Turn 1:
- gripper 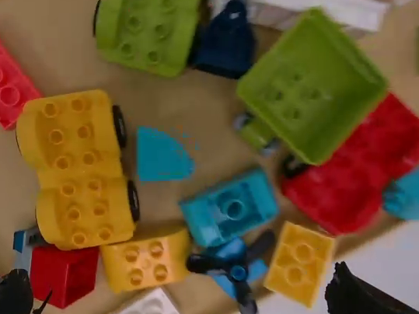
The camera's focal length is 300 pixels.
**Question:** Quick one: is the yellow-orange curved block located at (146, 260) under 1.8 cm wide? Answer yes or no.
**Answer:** no

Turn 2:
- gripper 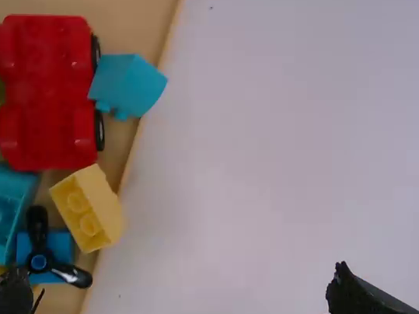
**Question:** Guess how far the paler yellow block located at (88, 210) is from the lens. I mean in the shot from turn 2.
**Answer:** I'd say 18.7 cm.

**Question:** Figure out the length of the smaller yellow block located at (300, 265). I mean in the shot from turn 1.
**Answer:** Looks like 4.8 cm.

